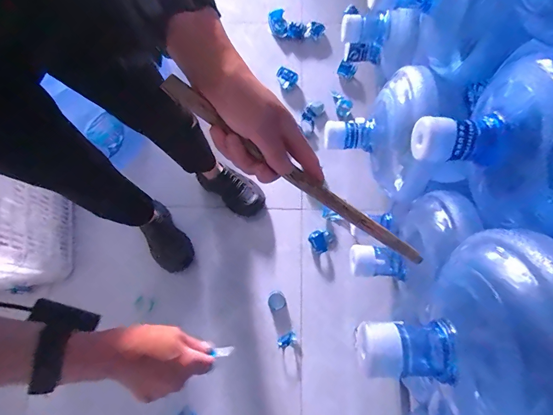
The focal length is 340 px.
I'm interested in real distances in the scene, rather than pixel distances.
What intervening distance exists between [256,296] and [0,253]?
2.159ft

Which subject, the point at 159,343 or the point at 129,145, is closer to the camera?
the point at 159,343

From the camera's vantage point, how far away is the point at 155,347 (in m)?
0.377

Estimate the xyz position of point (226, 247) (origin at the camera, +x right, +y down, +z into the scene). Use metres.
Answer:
(-0.163, 0.130, 1.115)

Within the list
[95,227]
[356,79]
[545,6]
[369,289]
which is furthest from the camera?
[356,79]

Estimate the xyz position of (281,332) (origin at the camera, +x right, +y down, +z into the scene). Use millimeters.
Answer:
(14, 376, 1024)

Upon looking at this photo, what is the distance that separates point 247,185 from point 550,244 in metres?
0.788

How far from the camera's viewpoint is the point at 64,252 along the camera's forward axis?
1054 millimetres

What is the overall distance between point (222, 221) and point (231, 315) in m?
0.301

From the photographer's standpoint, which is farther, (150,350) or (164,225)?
(164,225)

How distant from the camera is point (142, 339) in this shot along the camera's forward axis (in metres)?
0.375

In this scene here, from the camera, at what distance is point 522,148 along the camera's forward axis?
0.472m

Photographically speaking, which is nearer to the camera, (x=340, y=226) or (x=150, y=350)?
(x=150, y=350)

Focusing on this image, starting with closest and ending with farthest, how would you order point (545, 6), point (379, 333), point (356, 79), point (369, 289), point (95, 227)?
point (379, 333)
point (545, 6)
point (369, 289)
point (95, 227)
point (356, 79)

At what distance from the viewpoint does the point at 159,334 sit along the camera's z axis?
1.280 ft

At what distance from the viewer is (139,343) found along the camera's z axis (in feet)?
1.221

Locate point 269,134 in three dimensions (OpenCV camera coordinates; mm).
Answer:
(-6, -67, 316)

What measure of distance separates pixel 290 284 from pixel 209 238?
0.998ft

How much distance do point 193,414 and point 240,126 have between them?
0.960 metres

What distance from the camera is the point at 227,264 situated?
3.601 ft

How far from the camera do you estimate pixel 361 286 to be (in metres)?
1.051

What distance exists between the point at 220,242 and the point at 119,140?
1.484ft

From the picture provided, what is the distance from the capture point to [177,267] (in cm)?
107.9
